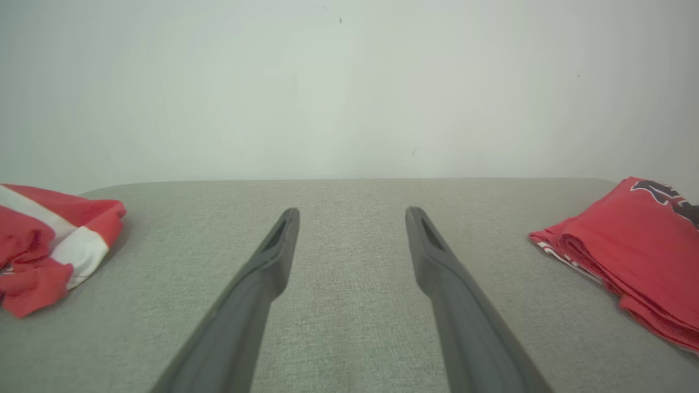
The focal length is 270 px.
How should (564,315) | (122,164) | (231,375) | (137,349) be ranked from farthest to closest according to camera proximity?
1. (122,164)
2. (564,315)
3. (137,349)
4. (231,375)

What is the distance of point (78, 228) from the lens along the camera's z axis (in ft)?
0.82

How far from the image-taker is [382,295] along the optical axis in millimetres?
226

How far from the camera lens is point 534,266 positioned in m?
0.27

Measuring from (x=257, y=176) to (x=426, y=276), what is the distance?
565 millimetres

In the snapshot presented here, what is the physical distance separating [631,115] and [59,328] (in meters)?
1.15

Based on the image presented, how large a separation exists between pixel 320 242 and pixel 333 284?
0.192 ft

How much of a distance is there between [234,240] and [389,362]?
192mm

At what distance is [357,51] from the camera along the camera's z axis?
0.51 meters

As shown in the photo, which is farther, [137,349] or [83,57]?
[83,57]

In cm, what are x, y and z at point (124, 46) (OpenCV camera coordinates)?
(-38.9, -28.2, 43.8)

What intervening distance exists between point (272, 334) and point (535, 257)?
10.77 inches

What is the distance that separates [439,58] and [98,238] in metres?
0.61

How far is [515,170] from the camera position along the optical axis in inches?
27.40

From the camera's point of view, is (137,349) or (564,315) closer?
(137,349)

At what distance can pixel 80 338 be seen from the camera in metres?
0.18

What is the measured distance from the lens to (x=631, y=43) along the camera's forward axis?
0.57 meters

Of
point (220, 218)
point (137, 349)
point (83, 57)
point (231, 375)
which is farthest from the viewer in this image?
point (83, 57)

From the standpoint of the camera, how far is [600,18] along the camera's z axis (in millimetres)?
536

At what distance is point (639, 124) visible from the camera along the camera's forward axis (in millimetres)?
687

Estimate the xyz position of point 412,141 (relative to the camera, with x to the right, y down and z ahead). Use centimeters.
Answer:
(14.7, -15.4, 61.1)

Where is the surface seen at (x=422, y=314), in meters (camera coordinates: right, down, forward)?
(0.060, 0.087, 0.213)

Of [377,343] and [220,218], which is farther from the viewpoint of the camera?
[220,218]
